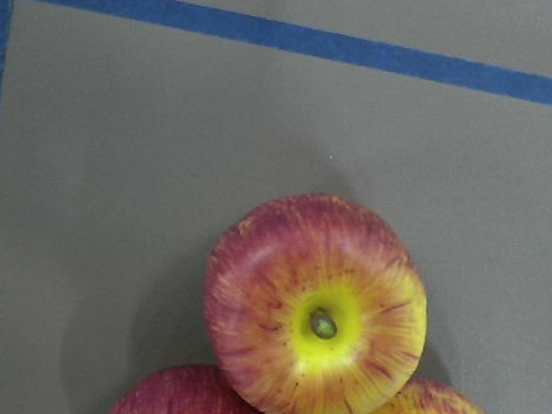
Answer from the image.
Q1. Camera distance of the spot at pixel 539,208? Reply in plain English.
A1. Relative to the camera, the spot at pixel 539,208 sits at a depth of 21.9 cm.

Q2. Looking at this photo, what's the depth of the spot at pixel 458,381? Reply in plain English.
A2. From where the picture was taken, the spot at pixel 458,381 is about 22.5 cm away.

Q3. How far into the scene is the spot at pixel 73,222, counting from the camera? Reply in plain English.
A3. Seen from the camera, the spot at pixel 73,222 lies at a depth of 21.7 cm.

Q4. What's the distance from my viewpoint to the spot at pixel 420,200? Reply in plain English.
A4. The depth of the spot at pixel 420,200 is 21.8 cm.

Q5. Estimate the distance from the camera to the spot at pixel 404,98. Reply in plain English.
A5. The camera sees the spot at pixel 404,98 at a depth of 21.4 cm.

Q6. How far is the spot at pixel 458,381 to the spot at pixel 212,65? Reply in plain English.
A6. The spot at pixel 458,381 and the spot at pixel 212,65 sit about 15.4 cm from each other.

